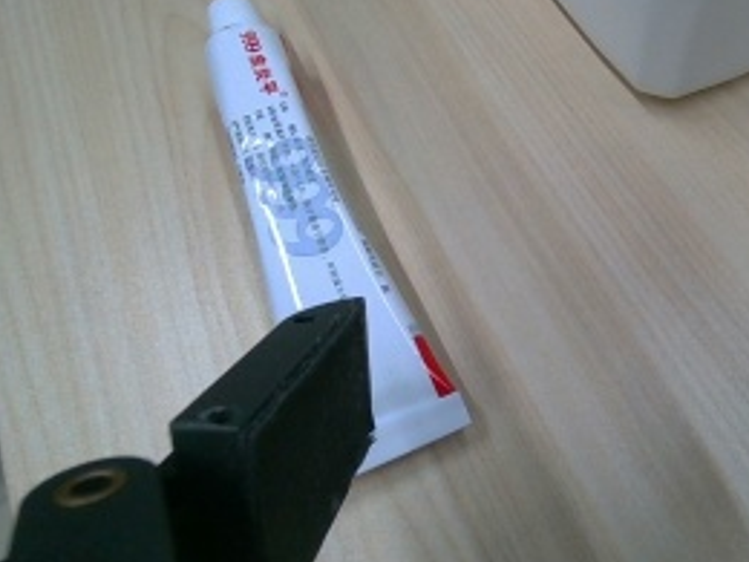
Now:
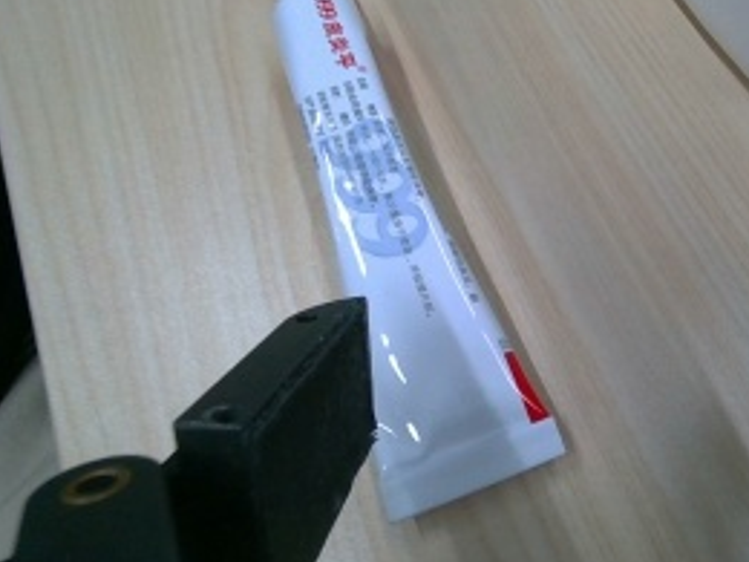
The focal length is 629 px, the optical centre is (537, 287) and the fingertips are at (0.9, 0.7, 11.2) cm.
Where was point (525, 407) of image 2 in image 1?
[433, 383]
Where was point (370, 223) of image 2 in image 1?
[290, 227]
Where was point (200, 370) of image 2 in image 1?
[138, 372]
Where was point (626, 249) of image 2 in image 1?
[529, 243]
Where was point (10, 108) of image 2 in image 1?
out of view
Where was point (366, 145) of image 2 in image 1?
[287, 159]
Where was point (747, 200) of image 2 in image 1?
[639, 195]
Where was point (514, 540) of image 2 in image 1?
[427, 506]
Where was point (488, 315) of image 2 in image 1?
[399, 303]
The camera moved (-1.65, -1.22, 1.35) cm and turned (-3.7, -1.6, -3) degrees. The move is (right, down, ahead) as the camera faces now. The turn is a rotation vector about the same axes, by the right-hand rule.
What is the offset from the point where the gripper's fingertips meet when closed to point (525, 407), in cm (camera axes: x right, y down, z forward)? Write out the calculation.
In image 1: (433, 383)
Lens distortion: small
With the camera's turn undone = (433, 383) rotated by (3.7, 1.6, 3) degrees = (448, 336)
Shift in x = 448 − 525 = -77 px
Pixels from centre = 448 − 537 = -89 px
Depth = (focal length × move right − pixels from centre × move ahead) / shift = (629 × (-1.65) − (-89) × 1.35) / (-77) = (-1037.85 − (-120.15)) / (-77) = -917.7 / (-77) = 11.9 cm
Right of the camera = (x − centre x) × depth / focal length = (525 − 537) × 11.9 / 629 = -0.2 cm
Down from the camera = (y − centre y) × depth / focal length = (407 − 287) × 11.9 / 629 = 2.3 cm
Offset = (right, down, depth) − fingertips = (-0.2, 2.3, 11.9) − (0.9, 0.7, 11.2) = (-1.1, 1.6, 0.7) cm
Between the fingers? maybe
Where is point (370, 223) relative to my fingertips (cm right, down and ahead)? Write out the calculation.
In image 1: (290, 227)
Lens distortion: small
With the camera's turn undone = (290, 227) rotated by (3.7, 1.6, 3) degrees = (312, 174)
Shift in x = 312 − 370 = -58 px
Pixels from centre = 312 − 537 = -225 px
Depth = (focal length × move right − pixels from centre × move ahead) / shift = (629 × (-1.65) − (-225) × 1.35) / (-58) = (-1037.85 − (-303.75)) / (-58) = -734.1 / (-58) = 12.7 cm
Right of the camera = (x − centre x) × depth / focal length = (370 − 537) × 12.7 / 629 = -3.4 cm
Down from the camera = (y − centre y) × depth / focal length = (223 − 287) × 12.7 / 629 = -1.3 cm
Offset = (right, down, depth) − fingertips = (-3.4, -1.3, 12.7) − (0.9, 0.7, 11.2) = (-4.3, -2.0, 1.5) cm
Between the fingers? no
